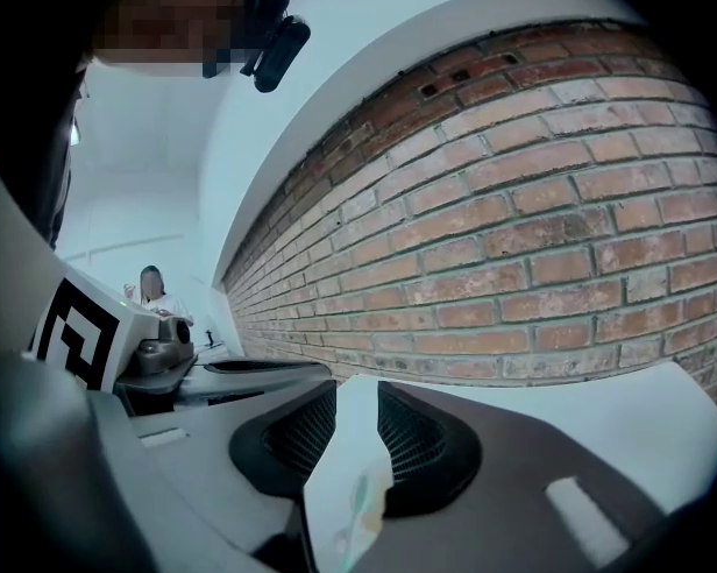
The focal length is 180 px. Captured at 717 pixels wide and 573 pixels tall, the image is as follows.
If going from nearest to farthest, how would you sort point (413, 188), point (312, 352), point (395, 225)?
point (413, 188) < point (395, 225) < point (312, 352)

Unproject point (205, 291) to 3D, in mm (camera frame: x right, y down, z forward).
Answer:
(-1684, 48, 1586)

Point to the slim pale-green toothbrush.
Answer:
(359, 495)

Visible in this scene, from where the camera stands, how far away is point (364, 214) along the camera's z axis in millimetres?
403

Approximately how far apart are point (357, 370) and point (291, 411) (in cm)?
49.9

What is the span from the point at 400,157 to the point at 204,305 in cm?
220.4

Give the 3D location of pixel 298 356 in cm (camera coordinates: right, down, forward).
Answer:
(-28.0, 32.8, 76.5)

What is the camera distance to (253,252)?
898mm

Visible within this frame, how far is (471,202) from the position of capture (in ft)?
0.846

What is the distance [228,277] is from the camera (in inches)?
56.39

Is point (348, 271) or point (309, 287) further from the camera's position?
point (309, 287)

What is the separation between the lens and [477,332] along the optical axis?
0.941 feet

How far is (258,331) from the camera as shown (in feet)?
3.603

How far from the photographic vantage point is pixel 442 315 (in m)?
0.328

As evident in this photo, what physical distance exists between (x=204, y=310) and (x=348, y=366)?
191.7cm

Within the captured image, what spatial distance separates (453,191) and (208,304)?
2260mm

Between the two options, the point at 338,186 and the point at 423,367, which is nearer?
the point at 423,367

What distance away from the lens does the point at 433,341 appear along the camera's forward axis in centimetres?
34.8
